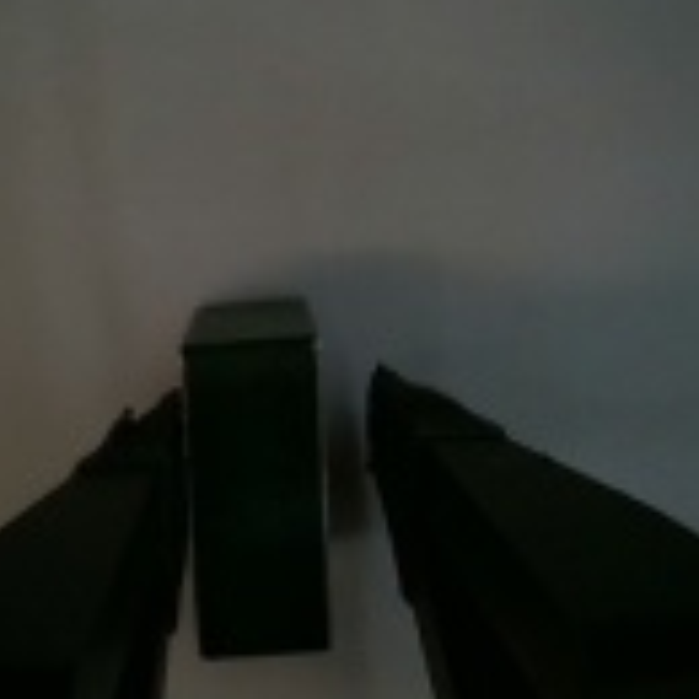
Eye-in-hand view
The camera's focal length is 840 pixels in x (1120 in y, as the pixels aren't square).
| the point at (448, 217) distance from lens | 16 cm. |
| the point at (250, 207) distance from lens | 16 cm. |
| the point at (2, 287) distance from lens | 15 cm. |
